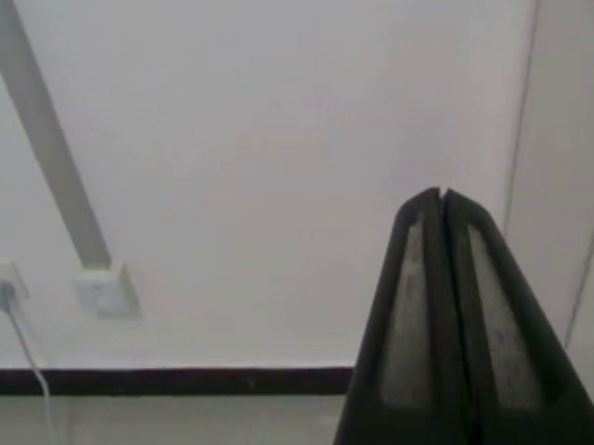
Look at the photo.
Input: Between pixel <308, 400> and pixel <165, 269>, how far is it, in cm?
Output: 36.3 cm
Input: Between pixel <379, 175> and pixel <77, 316>, how far is it, in cm?
Output: 56.5 cm
Input: Between pixel <253, 67> and pixel <420, 30>, how far is it, in cm?
Output: 20.1 cm
Input: How far does pixel <379, 175> lie from the point of view of this shot, in cm?
Output: 86.5 cm
Input: Work out how far pixel <420, 30> is from the camera's viewpoint. [cm]
Output: 73.2 cm
Input: Please tell me the depth of pixel <165, 269> as seen from the camera. [cm]
Output: 101.6 cm
Input: Which is the closer of the two, pixel <308, 400> or pixel <253, 67>?
Output: pixel <253, 67>
